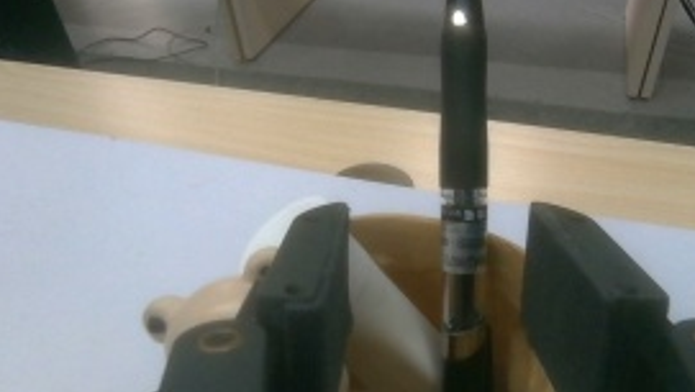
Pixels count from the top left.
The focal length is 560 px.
Query: How far does the point at (298, 283) lie from the point of view of this shot (inches)? Roughly is fine. Return JSON.
Result: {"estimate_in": 3}
Query: More than 3 inches between the camera and the black pen near (462, 196)? Return JSON.
Result: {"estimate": true}
Query: Find the depth of the point at (178, 188). Give it in inches. Roughly is fine. Return JSON.
Result: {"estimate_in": 12}
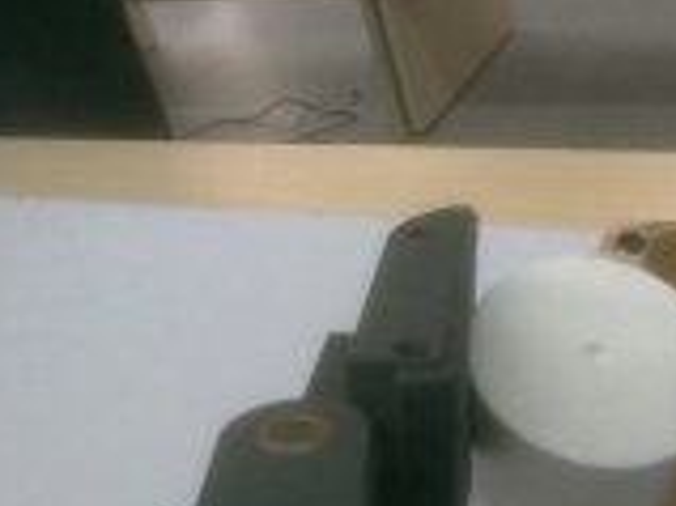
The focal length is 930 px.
Query: How far does the white tube near (576, 457) lie from the point of view of this shot (inches)? Roughly is fine. Return JSON.
Result: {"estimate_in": 3}
Query: More than 160 inches between the camera and the point at (129, 2)? Return JSON.
Result: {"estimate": false}
Query: Find the depth of the point at (550, 329). Give it in inches. Roughly is fine. Return JSON.
Result: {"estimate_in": 4}
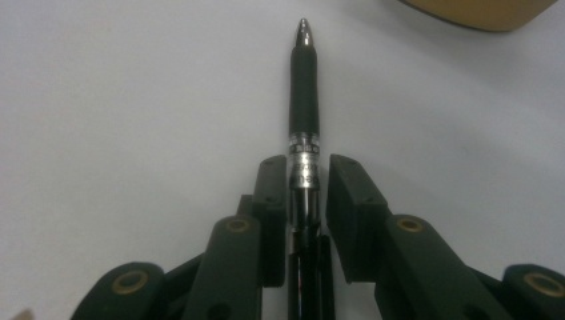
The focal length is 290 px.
Query: How far does the black pen near (304, 100) lie from the point of view of this shot (inches)? Roughly is fine. Return JSON.
Result: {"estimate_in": 4}
Query: More than 8 inches between the camera and the point at (556, 156)? Return JSON.
Result: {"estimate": false}
Query: Find the depth of the point at (251, 128). Give it in inches. Roughly is fine. Return JSON.
Result: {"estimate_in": 5}
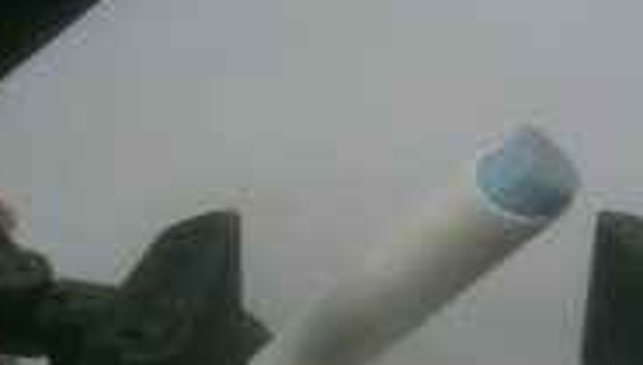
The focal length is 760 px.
Query: How far does the point at (512, 126) lie from the point of view of this shot (inches)? Roughly is fine. Return JSON.
Result: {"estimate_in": 10}
Query: More than 10 inches between the camera and the point at (220, 95)? Return JSON.
Result: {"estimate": true}
Query: Find the depth of the marker near (432, 262). Give it in inches. Roughly is fine. Return JSON.
Result: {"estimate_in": 4}
